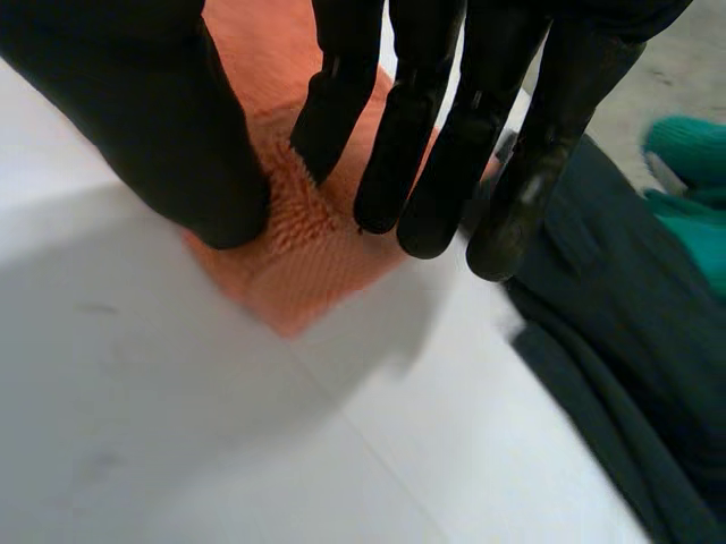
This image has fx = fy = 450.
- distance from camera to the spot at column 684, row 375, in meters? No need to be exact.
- Approximately 0.17 meters.
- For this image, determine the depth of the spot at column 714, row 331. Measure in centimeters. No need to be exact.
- Its depth is about 17 centimeters.
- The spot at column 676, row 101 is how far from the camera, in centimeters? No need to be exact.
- It's 49 centimeters away.
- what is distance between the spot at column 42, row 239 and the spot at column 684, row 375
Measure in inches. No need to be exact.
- ~8 inches
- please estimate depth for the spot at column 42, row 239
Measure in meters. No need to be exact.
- 0.10 meters.
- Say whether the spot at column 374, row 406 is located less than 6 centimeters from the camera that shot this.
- no
